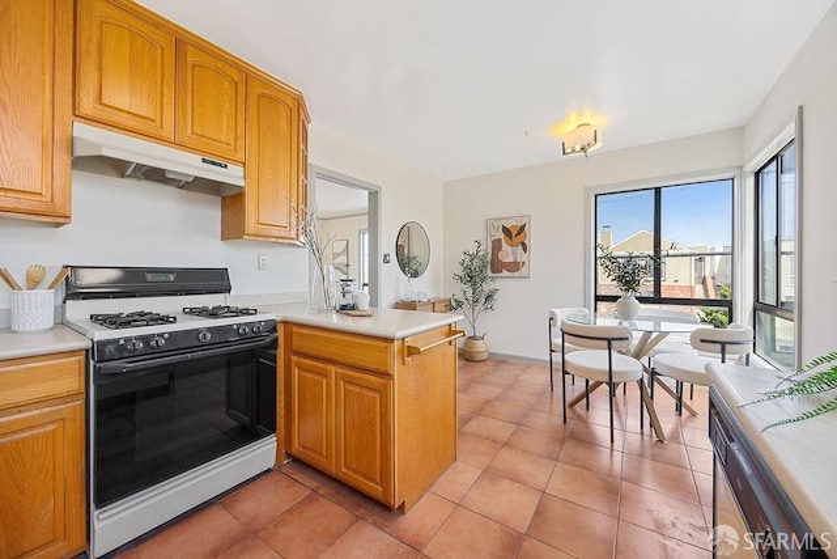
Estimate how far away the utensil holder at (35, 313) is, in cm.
151.3
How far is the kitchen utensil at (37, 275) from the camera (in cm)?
158.5
